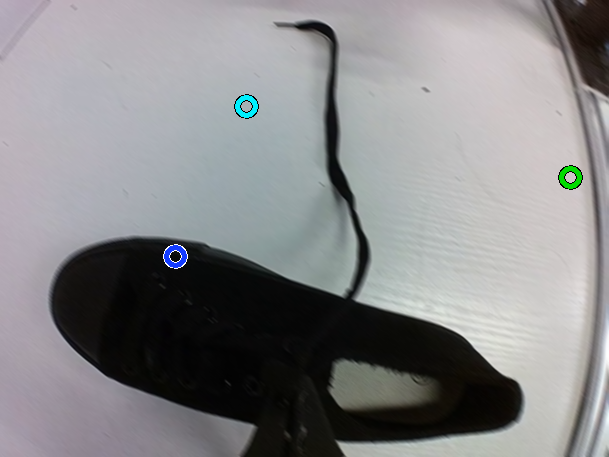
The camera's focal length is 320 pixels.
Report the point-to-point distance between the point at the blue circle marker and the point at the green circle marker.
31.1 cm
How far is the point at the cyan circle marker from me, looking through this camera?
22.8 cm
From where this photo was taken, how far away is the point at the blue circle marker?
16.2 cm
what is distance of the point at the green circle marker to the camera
21.0 cm
